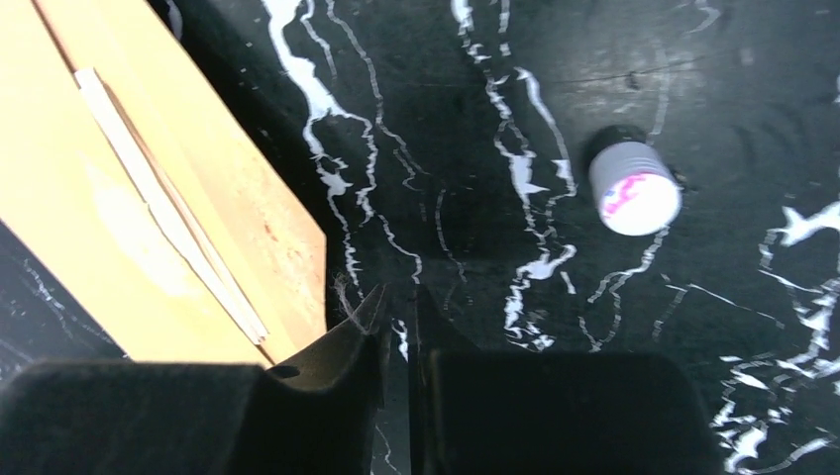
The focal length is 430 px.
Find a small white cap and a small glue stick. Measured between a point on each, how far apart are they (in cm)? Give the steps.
Small white cap: at (640, 203), depth ~ 11.5 cm
Small glue stick: at (631, 178), depth ~ 11.3 cm
Difference in the image plane ~ 0.7 cm
Depth difference = 11.5 - 11.3 = 0.2 cm
Distance = sqrt(difference in the image plane**2 + depth difference**2) = sqrt(0.7**2 + 0.2**2) = 0.7 cm
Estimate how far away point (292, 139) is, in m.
0.146
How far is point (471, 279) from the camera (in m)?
0.169
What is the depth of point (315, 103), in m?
0.137
